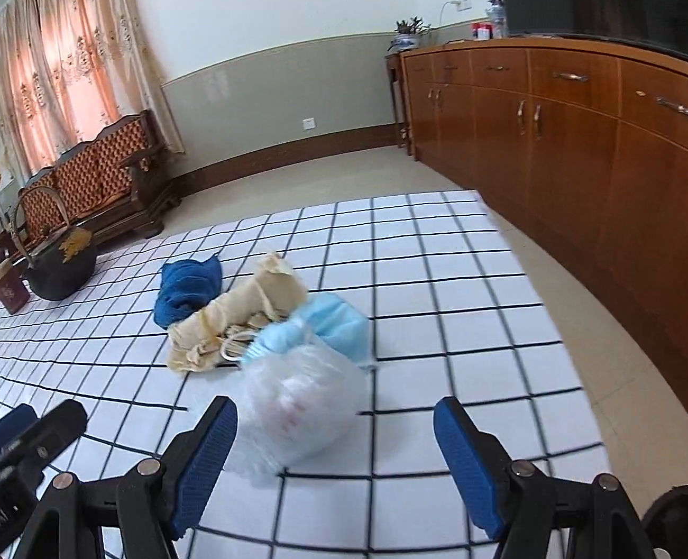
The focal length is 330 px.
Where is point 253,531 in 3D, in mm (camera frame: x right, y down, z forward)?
(-43, 120, 118)

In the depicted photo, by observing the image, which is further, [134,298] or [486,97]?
[486,97]

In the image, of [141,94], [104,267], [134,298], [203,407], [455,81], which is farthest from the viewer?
[141,94]

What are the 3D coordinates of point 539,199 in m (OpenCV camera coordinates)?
(0.692, -0.303, 0.986)

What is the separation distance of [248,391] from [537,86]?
1.165m

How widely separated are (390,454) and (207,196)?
97.45 inches

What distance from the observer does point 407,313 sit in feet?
0.745

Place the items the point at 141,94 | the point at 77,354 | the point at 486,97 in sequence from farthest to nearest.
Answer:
the point at 141,94, the point at 486,97, the point at 77,354

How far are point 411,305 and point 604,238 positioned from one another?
0.865 m

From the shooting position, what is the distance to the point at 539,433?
13.4 cm

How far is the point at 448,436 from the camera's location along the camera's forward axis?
0.092 m

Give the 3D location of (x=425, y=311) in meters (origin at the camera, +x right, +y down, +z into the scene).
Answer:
(0.058, 0.022, 0.226)

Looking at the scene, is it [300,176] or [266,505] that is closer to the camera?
[266,505]

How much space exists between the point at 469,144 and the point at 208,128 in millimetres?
1893

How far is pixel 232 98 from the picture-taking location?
6.847ft

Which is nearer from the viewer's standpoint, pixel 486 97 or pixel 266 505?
pixel 266 505

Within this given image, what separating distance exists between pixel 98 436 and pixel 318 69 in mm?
2561

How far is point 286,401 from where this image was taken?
0.129 metres

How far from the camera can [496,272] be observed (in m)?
0.250

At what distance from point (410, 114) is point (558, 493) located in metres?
2.213

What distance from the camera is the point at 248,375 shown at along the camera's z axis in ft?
0.472

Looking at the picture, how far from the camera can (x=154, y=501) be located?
2.11 inches

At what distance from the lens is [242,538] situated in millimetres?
114
